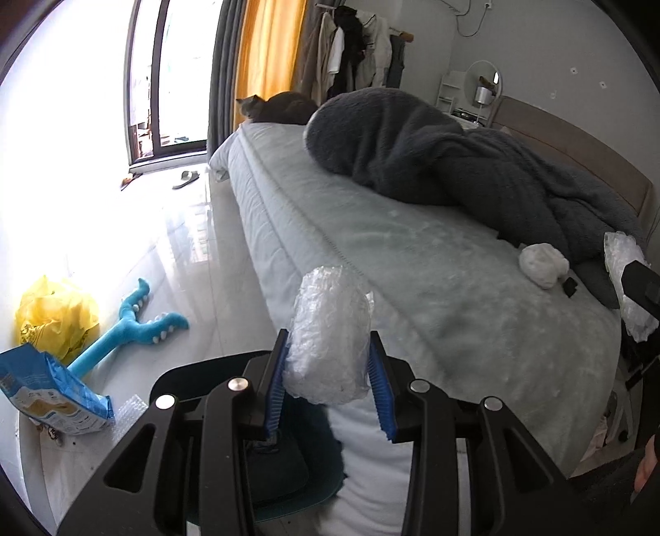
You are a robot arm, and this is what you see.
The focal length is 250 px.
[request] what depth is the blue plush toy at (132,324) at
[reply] 56.0 cm, roughly.
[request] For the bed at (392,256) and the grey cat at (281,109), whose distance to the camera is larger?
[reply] The grey cat is farther.
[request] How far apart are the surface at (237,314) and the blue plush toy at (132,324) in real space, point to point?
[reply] Somewhere around 33.4 cm.
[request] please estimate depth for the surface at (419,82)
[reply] Close to 190.0 cm.
